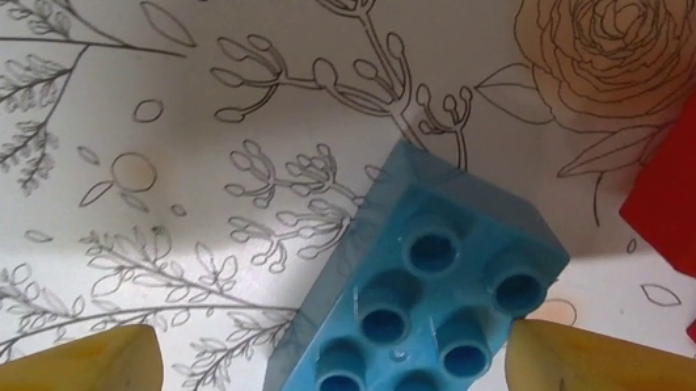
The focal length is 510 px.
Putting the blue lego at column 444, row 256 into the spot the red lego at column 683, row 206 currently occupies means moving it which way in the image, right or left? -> right
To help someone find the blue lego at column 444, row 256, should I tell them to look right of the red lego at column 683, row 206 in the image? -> no
